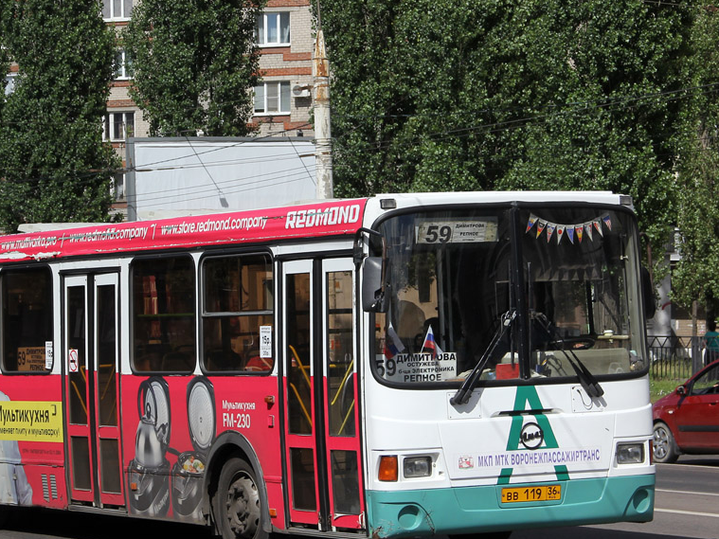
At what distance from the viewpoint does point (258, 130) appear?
55.4 meters

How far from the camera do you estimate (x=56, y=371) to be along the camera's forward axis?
1368 centimetres

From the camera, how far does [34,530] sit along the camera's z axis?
14.7m

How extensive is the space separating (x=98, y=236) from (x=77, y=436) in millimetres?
1716

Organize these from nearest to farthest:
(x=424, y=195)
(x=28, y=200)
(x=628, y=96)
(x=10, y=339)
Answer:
(x=424, y=195), (x=10, y=339), (x=628, y=96), (x=28, y=200)

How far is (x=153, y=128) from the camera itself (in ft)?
178

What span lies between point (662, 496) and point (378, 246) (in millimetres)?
7123

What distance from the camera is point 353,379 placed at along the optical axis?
10339 millimetres

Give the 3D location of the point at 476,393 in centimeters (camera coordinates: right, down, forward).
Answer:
(76, 81, 1036)

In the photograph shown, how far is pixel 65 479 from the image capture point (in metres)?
13.5

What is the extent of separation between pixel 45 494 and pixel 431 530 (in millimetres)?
4857

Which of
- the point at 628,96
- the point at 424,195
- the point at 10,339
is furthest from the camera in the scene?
the point at 628,96

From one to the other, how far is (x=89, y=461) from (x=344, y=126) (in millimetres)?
33031

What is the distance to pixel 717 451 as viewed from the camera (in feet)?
69.7

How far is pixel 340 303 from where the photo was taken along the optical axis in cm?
1060

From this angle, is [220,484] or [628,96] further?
[628,96]

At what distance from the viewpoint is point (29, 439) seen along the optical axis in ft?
45.9

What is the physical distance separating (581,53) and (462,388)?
1104 inches

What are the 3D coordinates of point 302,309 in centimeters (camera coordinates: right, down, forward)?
(-40, 28, 1097)

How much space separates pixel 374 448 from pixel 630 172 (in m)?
28.4

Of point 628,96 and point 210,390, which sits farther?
point 628,96

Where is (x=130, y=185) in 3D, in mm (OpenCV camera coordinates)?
(-5970, -2195, 40831)
